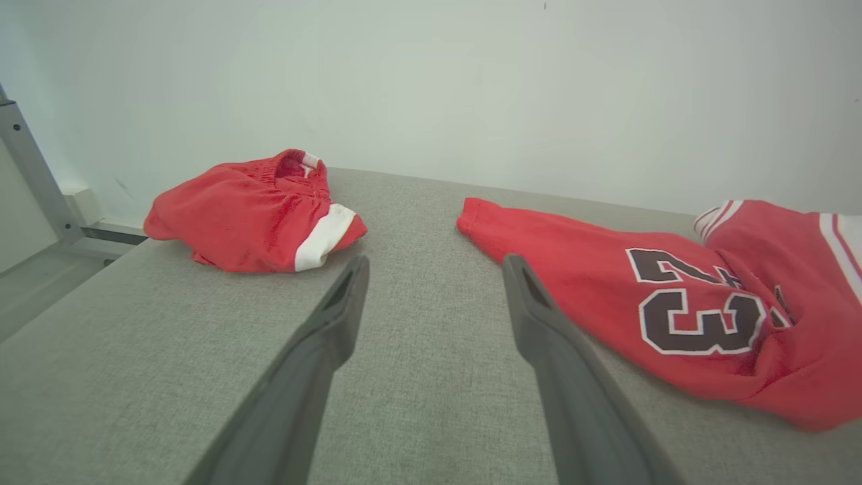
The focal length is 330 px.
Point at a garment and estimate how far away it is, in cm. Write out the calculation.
Location: (258, 221)
Endpoints: (160, 239), (332, 202)
Span in pixels = √((332 - 160)² + (239 - 202)²) = 176 px
Real span ≈ 14.3 cm
Depth = focal length × real span / span in pixels = 330 × 14.3 / 176 = 26.8 cm
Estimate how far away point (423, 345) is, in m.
0.218
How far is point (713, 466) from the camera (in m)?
0.173
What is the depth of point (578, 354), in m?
0.071
